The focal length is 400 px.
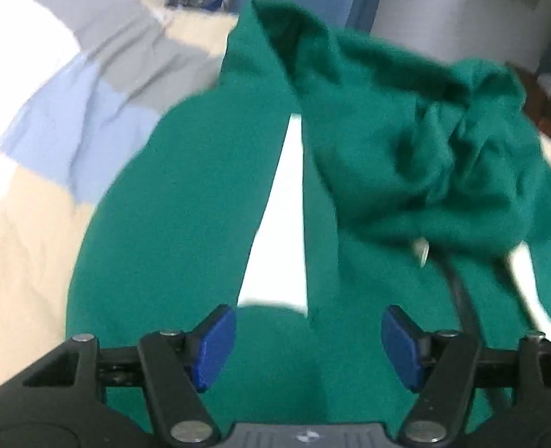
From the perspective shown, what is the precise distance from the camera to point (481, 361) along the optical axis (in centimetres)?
8.5

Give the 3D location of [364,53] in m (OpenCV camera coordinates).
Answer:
(0.102, -0.203, 0.432)

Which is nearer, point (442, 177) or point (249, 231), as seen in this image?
point (249, 231)

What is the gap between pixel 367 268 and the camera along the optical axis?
0.307 m

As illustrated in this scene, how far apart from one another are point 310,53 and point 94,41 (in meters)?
0.283

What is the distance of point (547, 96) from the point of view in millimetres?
1610

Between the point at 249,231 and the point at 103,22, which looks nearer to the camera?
the point at 249,231

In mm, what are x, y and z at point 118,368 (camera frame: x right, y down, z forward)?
(-41, 37, 92)

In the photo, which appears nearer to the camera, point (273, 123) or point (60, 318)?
point (60, 318)

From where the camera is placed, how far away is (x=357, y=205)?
0.329m

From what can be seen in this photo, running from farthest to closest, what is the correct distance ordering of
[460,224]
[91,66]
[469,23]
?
[469,23] > [91,66] > [460,224]

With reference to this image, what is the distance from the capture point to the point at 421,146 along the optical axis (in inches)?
13.37

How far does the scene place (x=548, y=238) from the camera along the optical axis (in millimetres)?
344

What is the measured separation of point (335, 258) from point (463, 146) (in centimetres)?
17.9

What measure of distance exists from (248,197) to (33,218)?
8.34 inches

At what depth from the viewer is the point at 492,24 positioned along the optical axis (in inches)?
73.24

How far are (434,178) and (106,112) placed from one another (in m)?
0.360

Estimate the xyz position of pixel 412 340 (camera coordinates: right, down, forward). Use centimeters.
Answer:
(3.8, 3.2, 10.2)

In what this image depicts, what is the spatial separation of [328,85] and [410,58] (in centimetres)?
10.6

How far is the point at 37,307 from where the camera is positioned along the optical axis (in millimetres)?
257

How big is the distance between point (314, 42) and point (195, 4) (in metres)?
0.812

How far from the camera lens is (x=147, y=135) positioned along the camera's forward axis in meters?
0.420

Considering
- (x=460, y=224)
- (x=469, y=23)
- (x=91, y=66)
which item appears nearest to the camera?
(x=460, y=224)
